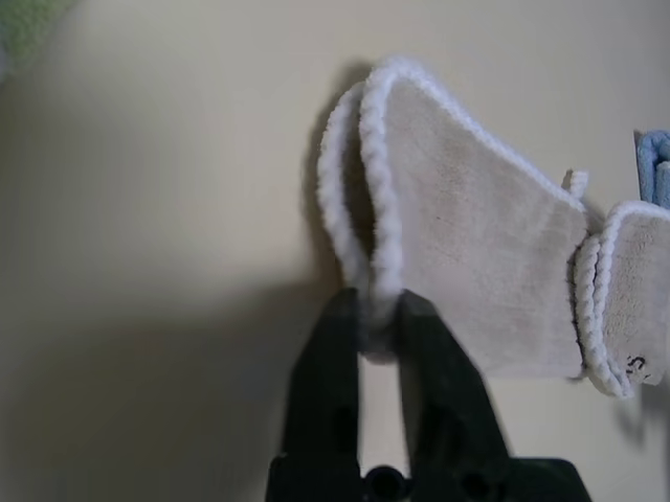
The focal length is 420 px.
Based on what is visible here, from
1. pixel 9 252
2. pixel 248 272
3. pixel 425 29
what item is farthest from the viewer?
pixel 425 29

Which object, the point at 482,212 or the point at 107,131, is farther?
the point at 482,212

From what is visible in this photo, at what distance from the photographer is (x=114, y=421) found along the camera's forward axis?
112mm

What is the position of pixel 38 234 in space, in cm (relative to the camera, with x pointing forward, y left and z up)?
(10.3, 7.4, 0.5)

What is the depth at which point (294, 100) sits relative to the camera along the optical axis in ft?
0.497

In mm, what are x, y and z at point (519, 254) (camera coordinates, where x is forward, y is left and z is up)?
(211, -95, 1)

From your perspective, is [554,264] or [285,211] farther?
[554,264]

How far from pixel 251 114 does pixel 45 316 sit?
0.087 m

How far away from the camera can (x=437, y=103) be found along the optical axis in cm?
17.1

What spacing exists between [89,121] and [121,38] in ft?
0.093

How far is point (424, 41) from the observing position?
0.218m

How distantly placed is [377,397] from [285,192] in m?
0.094

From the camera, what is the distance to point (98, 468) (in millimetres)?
109

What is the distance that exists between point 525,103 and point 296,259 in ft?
0.743

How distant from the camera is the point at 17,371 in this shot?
3.88 inches

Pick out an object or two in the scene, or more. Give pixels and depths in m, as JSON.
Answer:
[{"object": "towel", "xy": [450, 230], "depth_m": 0.179}]

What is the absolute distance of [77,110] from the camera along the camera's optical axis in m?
0.110

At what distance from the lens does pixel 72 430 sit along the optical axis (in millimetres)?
105
